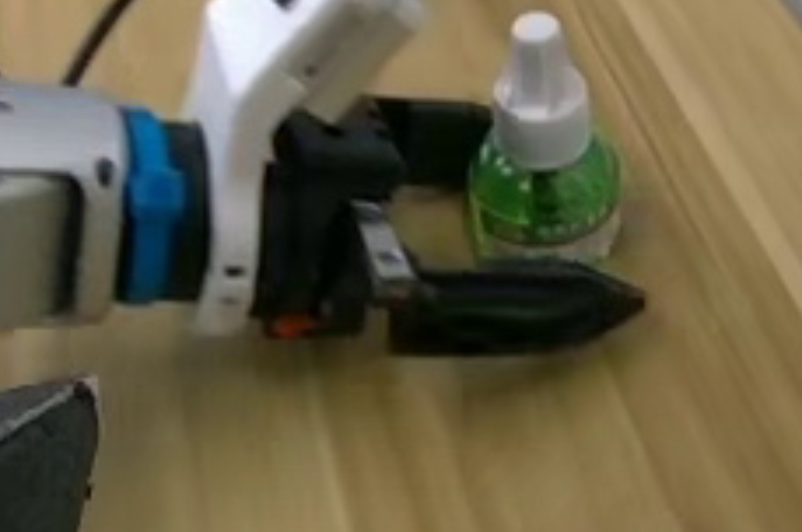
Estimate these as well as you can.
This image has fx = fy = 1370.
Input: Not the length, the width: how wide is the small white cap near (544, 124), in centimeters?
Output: ~2.6 cm
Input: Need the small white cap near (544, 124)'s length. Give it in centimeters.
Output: ~4.4 cm
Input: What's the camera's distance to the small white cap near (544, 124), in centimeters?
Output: ~38.6 cm
